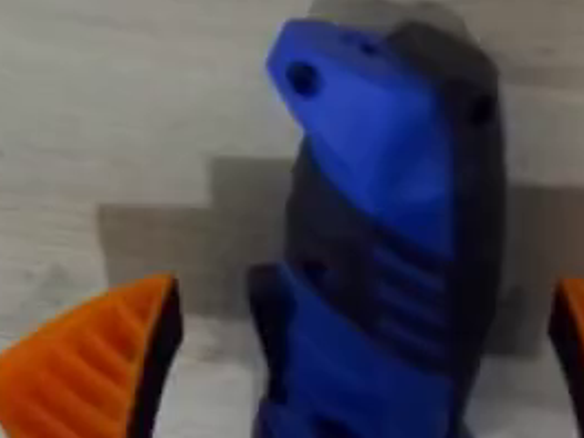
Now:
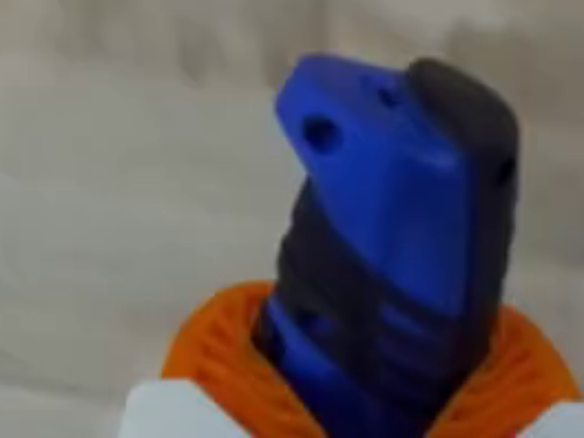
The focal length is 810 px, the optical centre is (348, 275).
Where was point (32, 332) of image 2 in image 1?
out of view
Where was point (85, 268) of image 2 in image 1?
out of view
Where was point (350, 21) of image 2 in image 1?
out of view
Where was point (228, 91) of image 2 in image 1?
out of view
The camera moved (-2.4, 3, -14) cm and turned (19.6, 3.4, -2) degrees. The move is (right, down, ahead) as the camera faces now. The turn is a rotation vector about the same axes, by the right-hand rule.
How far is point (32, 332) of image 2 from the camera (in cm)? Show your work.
In image 1: out of view, so can't triangulate
Depth ≈ 34.4 cm
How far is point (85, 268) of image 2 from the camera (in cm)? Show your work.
In image 1: out of view, so can't triangulate
Depth ≈ 33.5 cm
